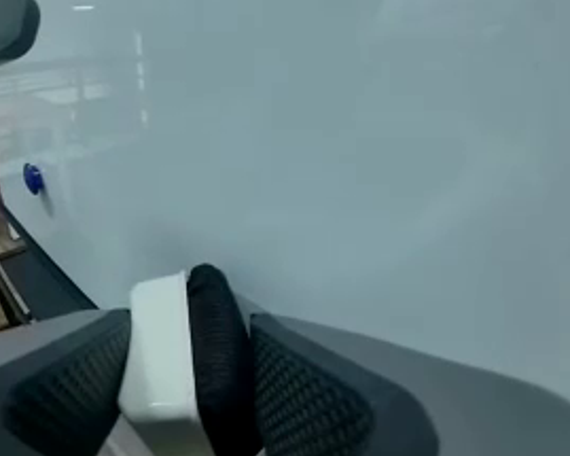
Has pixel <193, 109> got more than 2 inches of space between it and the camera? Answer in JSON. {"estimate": true}
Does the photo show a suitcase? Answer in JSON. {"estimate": false}
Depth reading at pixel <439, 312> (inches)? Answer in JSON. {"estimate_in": 3.9}
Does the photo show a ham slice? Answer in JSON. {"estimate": false}
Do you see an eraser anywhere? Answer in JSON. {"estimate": true}
